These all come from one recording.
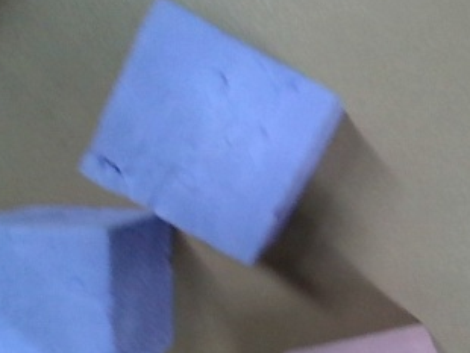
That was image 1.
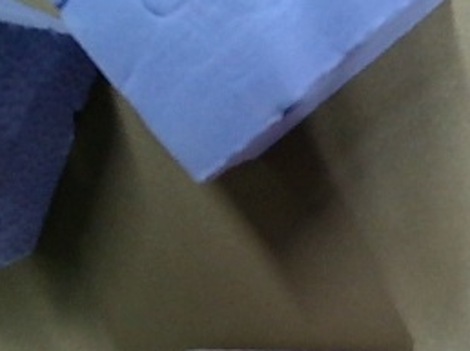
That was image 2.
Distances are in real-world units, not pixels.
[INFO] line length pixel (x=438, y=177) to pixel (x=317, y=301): 4.3 cm
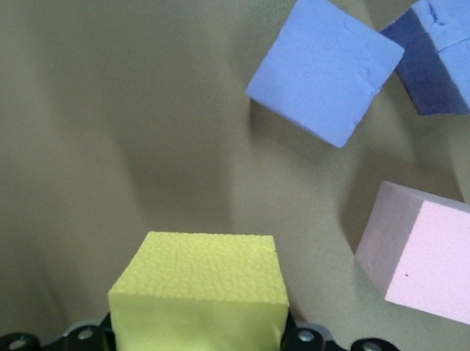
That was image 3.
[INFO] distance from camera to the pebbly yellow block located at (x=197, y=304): 11.2 cm
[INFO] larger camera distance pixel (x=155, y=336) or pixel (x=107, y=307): pixel (x=107, y=307)
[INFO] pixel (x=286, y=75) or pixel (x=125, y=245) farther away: pixel (x=125, y=245)
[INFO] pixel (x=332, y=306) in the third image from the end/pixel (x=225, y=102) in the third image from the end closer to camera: pixel (x=225, y=102) in the third image from the end
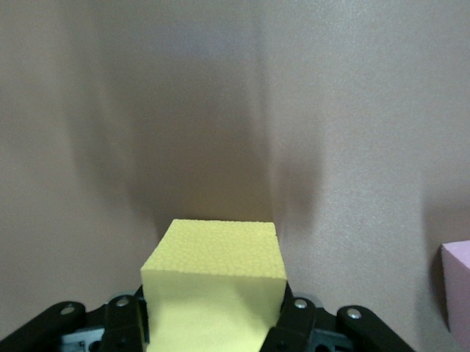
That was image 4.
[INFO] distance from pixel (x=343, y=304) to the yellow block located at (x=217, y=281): 10.1 cm
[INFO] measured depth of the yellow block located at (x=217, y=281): 11.2 cm
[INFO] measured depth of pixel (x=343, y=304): 17.2 cm
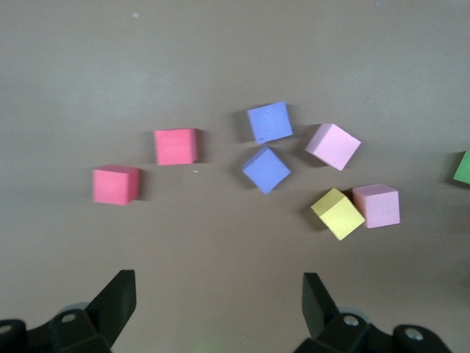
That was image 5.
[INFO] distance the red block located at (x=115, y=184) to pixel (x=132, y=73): 20.5 cm
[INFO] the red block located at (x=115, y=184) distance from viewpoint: 50.2 cm
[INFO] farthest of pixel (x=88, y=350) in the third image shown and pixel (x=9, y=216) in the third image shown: pixel (x=9, y=216) in the third image shown
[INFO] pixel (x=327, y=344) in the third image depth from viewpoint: 11.4 cm
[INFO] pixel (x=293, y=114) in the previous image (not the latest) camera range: 15.0 cm
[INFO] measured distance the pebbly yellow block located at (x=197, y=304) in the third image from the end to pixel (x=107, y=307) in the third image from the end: 20.2 cm
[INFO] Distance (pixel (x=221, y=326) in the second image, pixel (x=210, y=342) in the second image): 0.5 cm
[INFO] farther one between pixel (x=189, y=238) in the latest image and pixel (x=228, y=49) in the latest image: pixel (x=189, y=238) in the latest image
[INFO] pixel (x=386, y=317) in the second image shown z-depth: 17.2 cm
